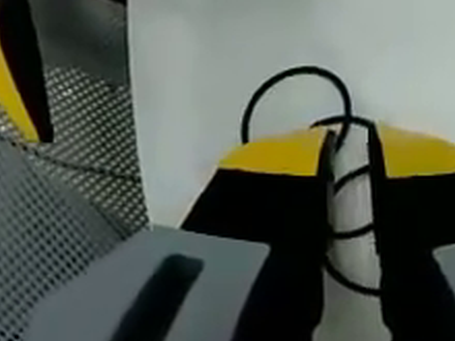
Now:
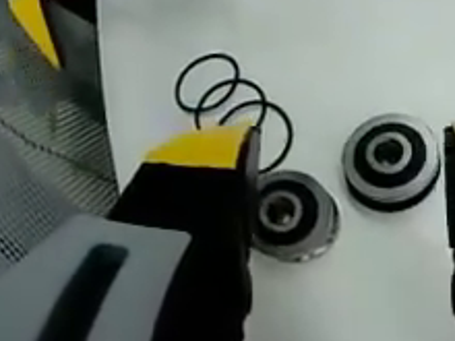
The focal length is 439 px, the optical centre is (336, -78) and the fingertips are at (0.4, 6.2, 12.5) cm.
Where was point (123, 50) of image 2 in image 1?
[162, 46]
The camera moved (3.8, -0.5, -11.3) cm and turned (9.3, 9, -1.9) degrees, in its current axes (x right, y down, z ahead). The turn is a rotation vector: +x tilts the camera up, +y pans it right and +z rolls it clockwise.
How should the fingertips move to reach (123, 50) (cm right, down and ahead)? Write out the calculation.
Same point in image 1: (162, 46)
Lens distortion: too large to triangulate
Depth by eye ≈ 28.0 cm
Right of the camera ≈ -15.4 cm
Down from the camera ≈ 9.2 cm
From the fingertips = (right, down, depth) − fingertips = (-15.4, 9.2, 28.0) − (0.4, 6.2, 12.5) = (-15.8, 3.0, 15.5) cm
Is that point where the fingertips would close? no
